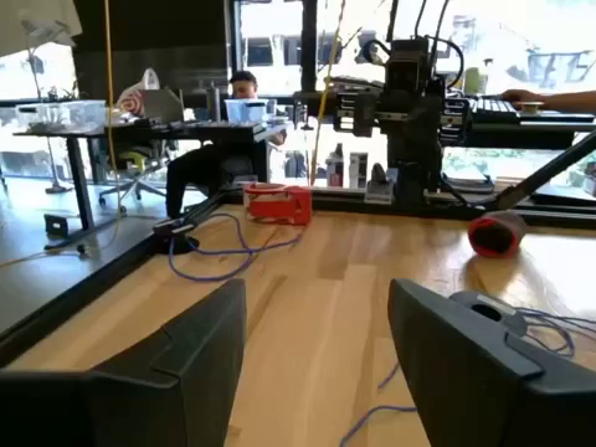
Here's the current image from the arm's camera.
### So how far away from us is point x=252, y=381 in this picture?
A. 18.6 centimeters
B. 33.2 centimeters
B. 33.2 centimeters

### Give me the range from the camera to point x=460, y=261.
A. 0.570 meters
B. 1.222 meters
A. 0.570 meters

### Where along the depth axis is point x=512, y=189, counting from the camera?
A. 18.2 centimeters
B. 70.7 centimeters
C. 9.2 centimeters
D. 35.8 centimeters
B. 70.7 centimeters

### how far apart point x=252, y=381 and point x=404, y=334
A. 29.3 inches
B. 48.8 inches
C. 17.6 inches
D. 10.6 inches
D. 10.6 inches

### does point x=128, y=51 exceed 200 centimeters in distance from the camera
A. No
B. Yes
B. Yes

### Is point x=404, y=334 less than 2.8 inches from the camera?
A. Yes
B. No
B. No

